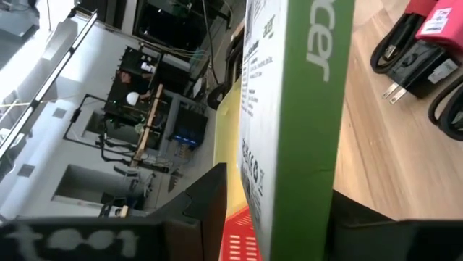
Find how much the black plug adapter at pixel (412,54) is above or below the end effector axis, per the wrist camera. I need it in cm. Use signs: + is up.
5.0
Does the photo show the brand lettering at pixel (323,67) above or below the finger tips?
Above.
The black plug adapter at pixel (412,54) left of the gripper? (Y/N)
N.
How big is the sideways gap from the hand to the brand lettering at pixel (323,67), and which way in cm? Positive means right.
1.1
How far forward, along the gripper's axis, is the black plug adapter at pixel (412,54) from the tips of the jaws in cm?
11.2
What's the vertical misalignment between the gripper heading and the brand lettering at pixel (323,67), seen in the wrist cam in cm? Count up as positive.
5.1
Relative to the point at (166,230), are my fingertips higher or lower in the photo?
Higher.
